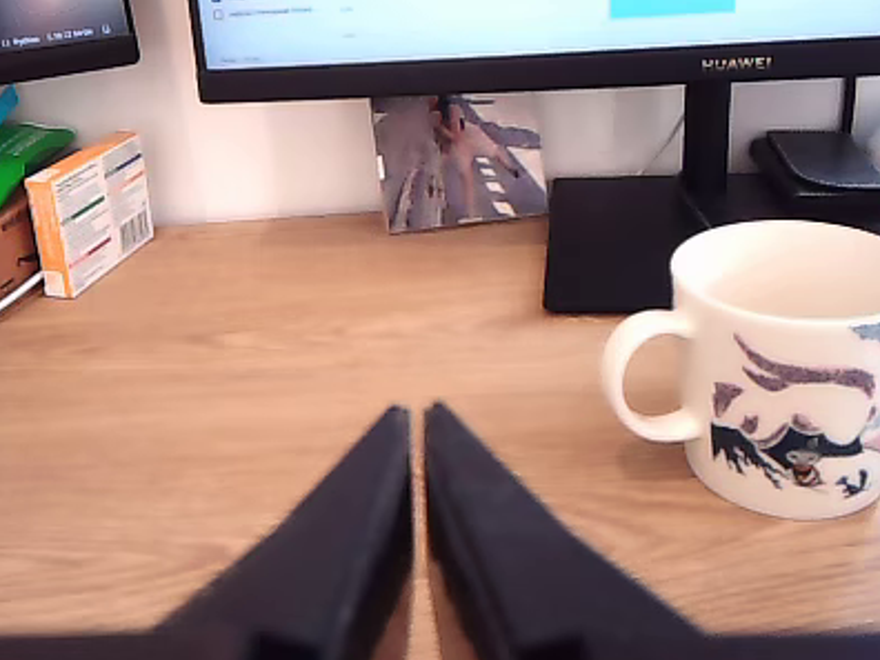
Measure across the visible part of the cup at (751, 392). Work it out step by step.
True size ~ 10.5 cm
Endpoints: (725, 498), (794, 222)
Size in pixels = sqrt((794 - 725)**2 + (498 - 222)**2) = 284 px
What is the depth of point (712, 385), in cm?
32.9
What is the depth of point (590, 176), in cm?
63.0
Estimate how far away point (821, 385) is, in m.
0.309
